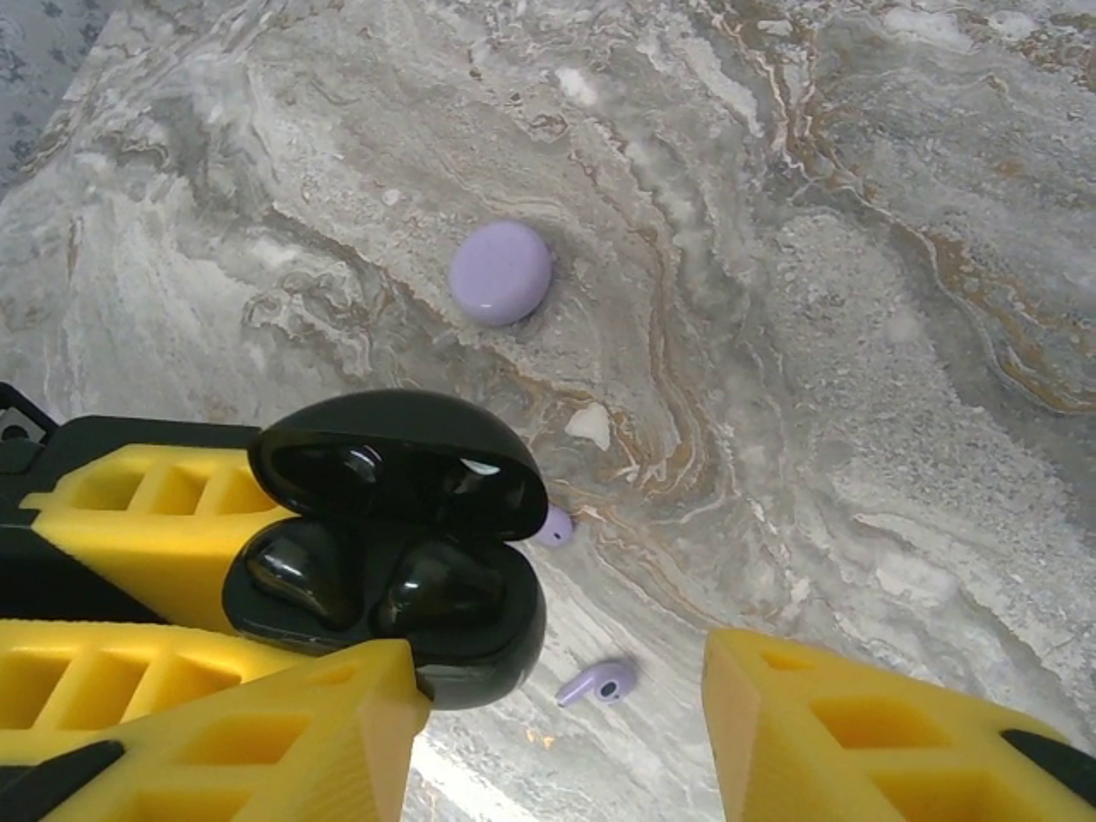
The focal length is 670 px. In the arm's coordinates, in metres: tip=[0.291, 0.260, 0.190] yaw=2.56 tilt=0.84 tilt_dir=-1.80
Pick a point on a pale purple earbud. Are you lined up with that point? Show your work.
Pale purple earbud: pixel (610, 680)
Going straight down, the gripper lands at: (725, 651)
Gap right in the picture ≈ -0.041 m
Gap up in the picture ≈ -0.010 m
Picture right, in the arm's axes = (cos(yaw), sin(yaw)) = (cos(2.56), sin(2.56)) = (-0.836, 0.549)
Picture up, in the arm's axes = (-sin(yaw), cos(yaw)) = (-0.549, -0.836)
Move = gap right · picture right + gap up · picture up = -0.041 · (-0.836, 0.549) + (-0.010) · (-0.549, -0.836) = (0.040, -0.014) m
Target = tip + move = (0.291, 0.260) + (0.040, -0.014) = (0.331, 0.246) m
Length of the move = √(0.040² + (-0.014)²) = 0.042 m
Lined up (within 0.02 m)? 0.042 ≥ 0.02, so no
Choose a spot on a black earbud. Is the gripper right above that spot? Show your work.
Black earbud: pixel (302, 560)
Going straight down, the gripper lands at: (725, 651)
Gap right in the picture ≈ -0.034 m
Gap up in the picture ≈ 0.015 m
Picture right, in the arm's axes = (cos(yaw), sin(yaw)) = (cos(2.56), sin(2.56)) = (-0.836, 0.549)
Picture up, in the arm's axes = (-sin(yaw), cos(yaw)) = (-0.549, -0.836)
Move = gap right · picture right + gap up · picture up = -0.034 · (-0.836, 0.549) + 0.015 · (-0.549, -0.836) = (0.020, -0.031) m
Target = tip + move = (0.291, 0.260) + (0.020, -0.031) = (0.311, 0.229) m
Length of the move = √(0.020² + (-0.031)²) = 0.037 m
Lined up (within 0.02 m)? 0.037 ≥ 0.02, so no
